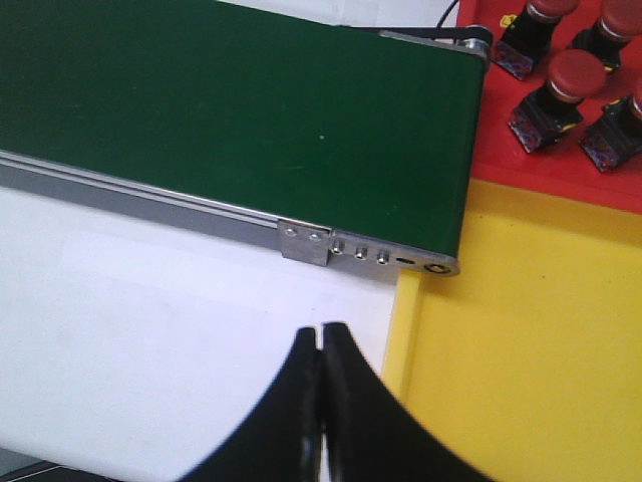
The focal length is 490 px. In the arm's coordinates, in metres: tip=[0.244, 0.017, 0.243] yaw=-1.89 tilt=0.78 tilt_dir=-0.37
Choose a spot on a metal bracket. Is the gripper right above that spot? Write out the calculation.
Metal bracket: pixel (304, 241)
Going straight down, the gripper lands at: (314, 421)
Gap right in the image ~ -0.005 m
Gap up in the image ~ 0.104 m
Image right, in the arm's axes = (cos(yaw), sin(yaw)) = (cos(-1.89), sin(-1.89)) = (-0.314, -0.949)
Image up, in the arm's axes = (-sin(yaw), cos(yaw)) = (0.949, -0.314)
Move = gap right * image right + gap up * image up = -0.005 * (-0.314, -0.949) + 0.104 * (0.949, -0.314) = (0.100, -0.028) m
New position = tip + move = (0.244, 0.017) + (0.100, -0.028) = (0.344, -0.011) m
Length of the move = sqrt(0.100**2 + (-0.028)**2) = 0.104 m
Lined up (within 0.02 m)? 0.104 >= 0.02, so no
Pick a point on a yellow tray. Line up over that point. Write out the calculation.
Yellow tray: pixel (514, 356)
Going straight down, the gripper lands at: (314, 421)
Gap right in the image ~ 0.137 m
Gap up in the image ~ 0.039 m
Image right, in the arm's axes = (cos(yaw), sin(yaw)) = (cos(-1.89), sin(-1.89)) = (-0.314, -0.949)
Image up, in the arm's axes = (-sin(yaw), cos(yaw)) = (0.949, -0.314)
Move = gap right * image right + gap up * image up = 0.137 * (-0.314, -0.949) + 0.039 * (0.949, -0.314) = (-0.006, -0.142) m
New position = tip + move = (0.244, 0.017) + (-0.006, -0.142) = (0.238, -0.125) m
Length of the move = sqrt((-0.006)**2 + (-0.142)**2) = 0.142 m
Already lined up (within 0.02 m)? 0.142 >= 0.02, so no
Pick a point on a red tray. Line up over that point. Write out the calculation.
Red tray: pixel (558, 170)
Going straight down, the gripper lands at: (314, 421)
Gap right in the image ~ 0.194 m
Gap up in the image ~ 0.180 m
Image right, in the arm's axes = (cos(yaw), sin(yaw)) = (cos(-1.89), sin(-1.89)) = (-0.314, -0.949)
Image up, in the arm's axes = (-sin(yaw), cos(yaw)) = (0.949, -0.314)
Move = gap right * image right + gap up * image up = 0.194 * (-0.314, -0.949) + 0.180 * (0.949, -0.314) = (0.110, -0.241) m
New position = tip + move = (0.244, 0.017) + (0.110, -0.241) = (0.354, -0.224) m
Length of the move = sqrt(0.110**2 + (-0.241)**2) = 0.265 m
Already lined up (within 0.02 m)? 0.265 >= 0.02, so no
